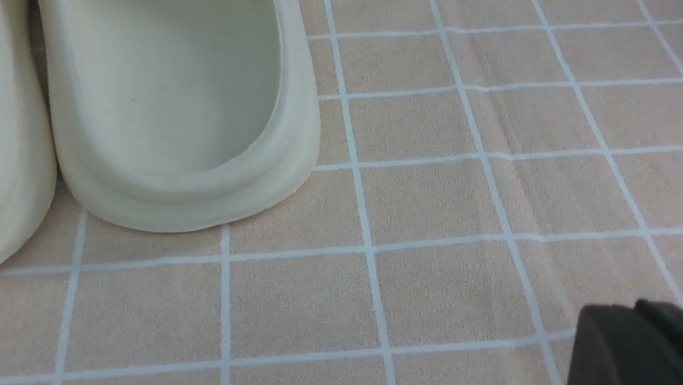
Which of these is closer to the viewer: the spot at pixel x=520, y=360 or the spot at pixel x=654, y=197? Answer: the spot at pixel x=520, y=360
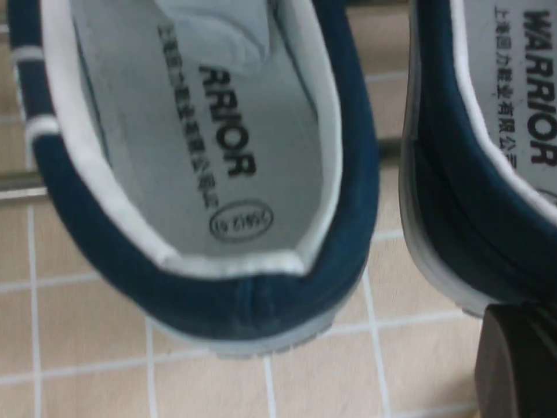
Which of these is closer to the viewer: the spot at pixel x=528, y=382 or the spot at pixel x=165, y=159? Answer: the spot at pixel x=528, y=382
